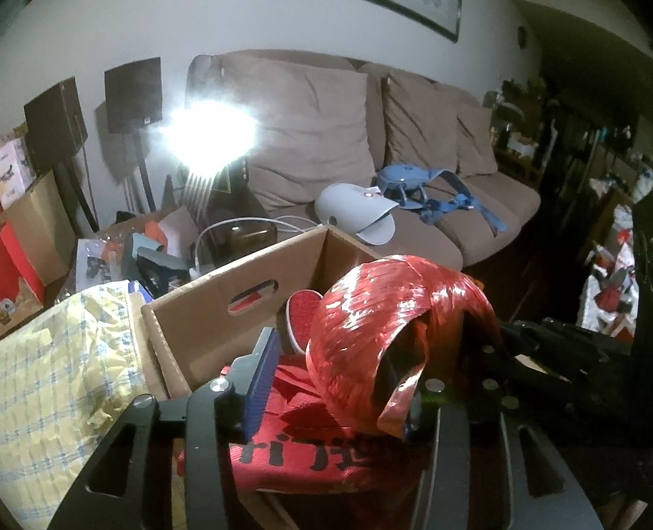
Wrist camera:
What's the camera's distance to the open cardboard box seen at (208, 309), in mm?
Around 256 millimeters.
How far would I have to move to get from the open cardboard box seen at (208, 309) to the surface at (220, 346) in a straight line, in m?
The distance is about 0.067 meters.
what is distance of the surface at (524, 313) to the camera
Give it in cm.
107.4 centimeters or so.
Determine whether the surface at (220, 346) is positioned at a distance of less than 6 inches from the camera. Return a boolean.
False
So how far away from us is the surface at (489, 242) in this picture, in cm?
Around 81.1 centimeters.
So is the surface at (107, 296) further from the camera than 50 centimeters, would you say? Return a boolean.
False
